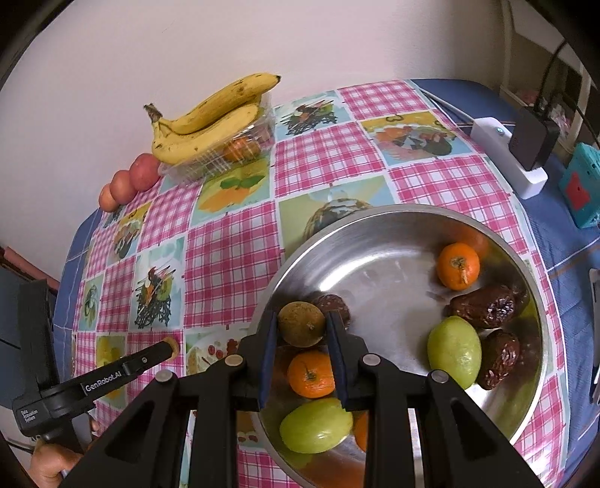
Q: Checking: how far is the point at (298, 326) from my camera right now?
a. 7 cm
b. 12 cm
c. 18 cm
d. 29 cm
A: b
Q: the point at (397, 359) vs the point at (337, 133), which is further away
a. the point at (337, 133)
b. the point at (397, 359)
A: a
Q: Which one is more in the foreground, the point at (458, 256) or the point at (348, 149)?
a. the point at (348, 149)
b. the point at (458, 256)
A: b
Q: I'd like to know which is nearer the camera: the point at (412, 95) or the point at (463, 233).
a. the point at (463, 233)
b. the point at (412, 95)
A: a
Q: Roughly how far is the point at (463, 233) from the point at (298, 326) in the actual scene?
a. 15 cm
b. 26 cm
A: a
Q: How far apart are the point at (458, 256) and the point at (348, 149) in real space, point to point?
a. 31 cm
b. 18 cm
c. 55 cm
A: b
